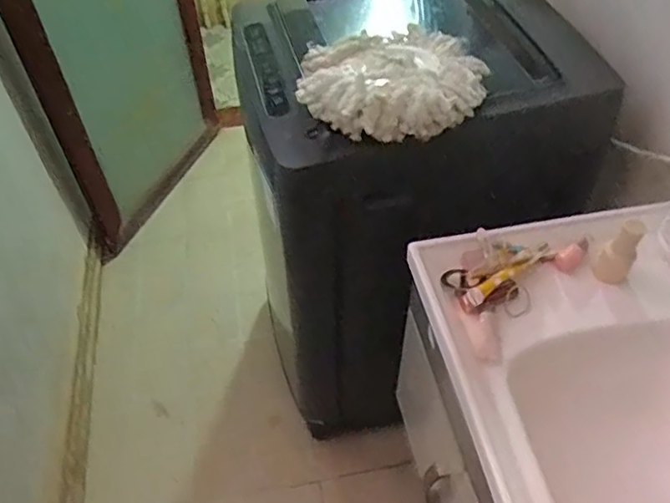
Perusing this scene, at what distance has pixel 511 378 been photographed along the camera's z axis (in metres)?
0.76

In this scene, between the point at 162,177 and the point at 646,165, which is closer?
the point at 646,165

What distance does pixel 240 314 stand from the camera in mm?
1657

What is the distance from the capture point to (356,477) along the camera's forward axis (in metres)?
1.37

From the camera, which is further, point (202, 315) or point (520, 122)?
point (202, 315)

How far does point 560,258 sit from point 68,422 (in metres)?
1.17

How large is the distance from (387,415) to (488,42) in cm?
91.8

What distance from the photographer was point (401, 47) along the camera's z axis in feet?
3.00

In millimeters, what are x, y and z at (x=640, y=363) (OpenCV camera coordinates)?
(376, 137, 722)

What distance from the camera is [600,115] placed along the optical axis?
896 mm

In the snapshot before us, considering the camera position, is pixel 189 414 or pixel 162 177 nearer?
pixel 189 414

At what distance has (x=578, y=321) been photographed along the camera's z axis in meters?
0.74

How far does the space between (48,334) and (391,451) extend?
0.83 metres

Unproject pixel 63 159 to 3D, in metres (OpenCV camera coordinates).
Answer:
(-0.668, -0.227, 1.440)

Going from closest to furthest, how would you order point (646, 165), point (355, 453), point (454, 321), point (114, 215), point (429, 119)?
point (454, 321), point (429, 119), point (646, 165), point (355, 453), point (114, 215)

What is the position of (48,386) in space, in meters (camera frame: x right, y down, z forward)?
(-0.623, 0.293, 1.271)

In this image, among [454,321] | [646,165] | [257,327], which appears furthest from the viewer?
[257,327]

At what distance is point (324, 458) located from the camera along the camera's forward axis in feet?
4.63

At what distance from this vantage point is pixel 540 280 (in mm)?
749

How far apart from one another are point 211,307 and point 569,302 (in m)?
1.14

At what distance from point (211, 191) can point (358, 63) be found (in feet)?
3.56

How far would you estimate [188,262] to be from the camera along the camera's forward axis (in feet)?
5.77

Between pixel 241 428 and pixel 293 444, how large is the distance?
0.14 m
